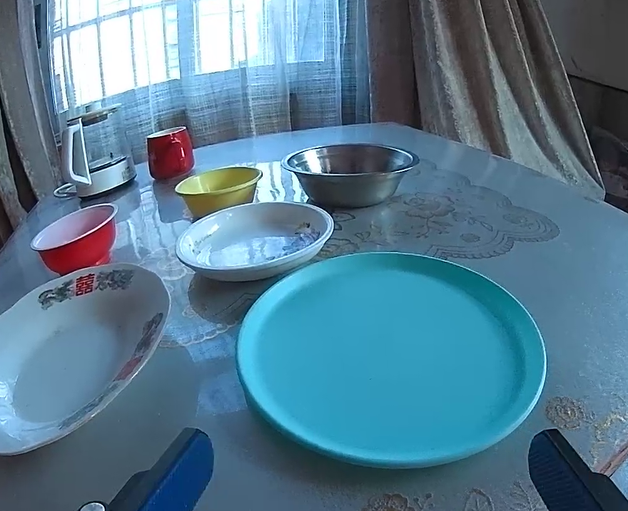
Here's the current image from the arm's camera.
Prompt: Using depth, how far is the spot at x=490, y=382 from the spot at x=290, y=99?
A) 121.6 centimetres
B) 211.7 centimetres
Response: A)

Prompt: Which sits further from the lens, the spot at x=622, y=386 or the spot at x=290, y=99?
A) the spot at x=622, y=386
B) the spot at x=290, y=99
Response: B)

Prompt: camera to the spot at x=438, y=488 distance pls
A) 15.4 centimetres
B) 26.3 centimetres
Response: A)

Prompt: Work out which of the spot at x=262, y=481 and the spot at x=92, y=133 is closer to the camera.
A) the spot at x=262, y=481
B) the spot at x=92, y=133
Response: A)

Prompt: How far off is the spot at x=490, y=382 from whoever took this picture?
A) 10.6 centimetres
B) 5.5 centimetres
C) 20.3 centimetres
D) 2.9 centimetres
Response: C)

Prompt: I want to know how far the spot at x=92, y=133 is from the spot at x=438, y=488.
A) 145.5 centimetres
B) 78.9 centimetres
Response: B)

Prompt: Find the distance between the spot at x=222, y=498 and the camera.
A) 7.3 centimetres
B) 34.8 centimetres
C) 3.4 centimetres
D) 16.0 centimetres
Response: D)

